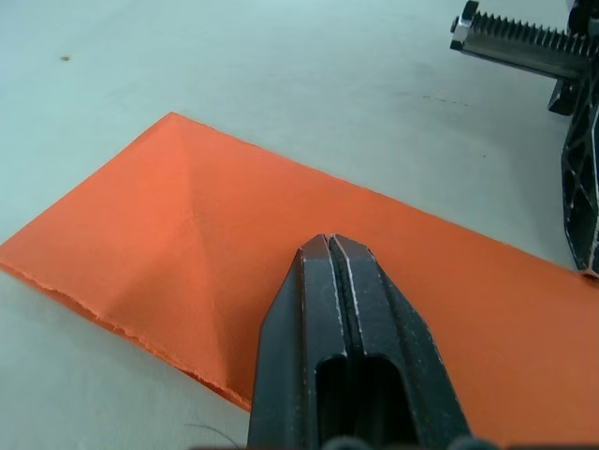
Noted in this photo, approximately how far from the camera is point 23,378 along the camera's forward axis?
0.087 metres

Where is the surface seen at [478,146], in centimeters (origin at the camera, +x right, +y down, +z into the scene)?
(6.7, -2.9, 13.8)

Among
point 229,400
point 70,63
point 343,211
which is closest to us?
point 229,400

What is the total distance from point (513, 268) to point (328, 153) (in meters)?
0.072

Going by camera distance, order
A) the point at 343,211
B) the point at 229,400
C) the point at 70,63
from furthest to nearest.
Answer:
the point at 70,63 > the point at 343,211 > the point at 229,400

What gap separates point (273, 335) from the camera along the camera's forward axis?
6.3 cm

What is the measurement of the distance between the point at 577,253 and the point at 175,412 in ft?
0.373

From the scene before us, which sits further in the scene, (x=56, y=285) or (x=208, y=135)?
(x=208, y=135)

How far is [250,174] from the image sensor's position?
0.120 metres

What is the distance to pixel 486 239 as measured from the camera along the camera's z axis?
0.108 metres

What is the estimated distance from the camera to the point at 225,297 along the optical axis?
3.59 inches

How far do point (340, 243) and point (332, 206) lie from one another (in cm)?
3.3

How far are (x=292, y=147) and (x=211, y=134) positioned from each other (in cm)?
3.0

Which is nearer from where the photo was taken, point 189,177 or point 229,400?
point 229,400

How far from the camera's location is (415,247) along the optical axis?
10.5cm

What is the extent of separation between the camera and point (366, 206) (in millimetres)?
113

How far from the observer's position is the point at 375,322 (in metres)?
0.063

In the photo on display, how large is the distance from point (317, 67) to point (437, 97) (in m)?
0.055

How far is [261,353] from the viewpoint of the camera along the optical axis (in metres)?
0.060

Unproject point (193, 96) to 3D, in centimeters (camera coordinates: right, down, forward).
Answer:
(-4.5, -5.4, 15.6)

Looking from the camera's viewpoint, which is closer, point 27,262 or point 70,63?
point 27,262

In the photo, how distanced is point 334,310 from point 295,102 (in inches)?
4.40

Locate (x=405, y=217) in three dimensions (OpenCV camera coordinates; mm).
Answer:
(32, -2, 111)
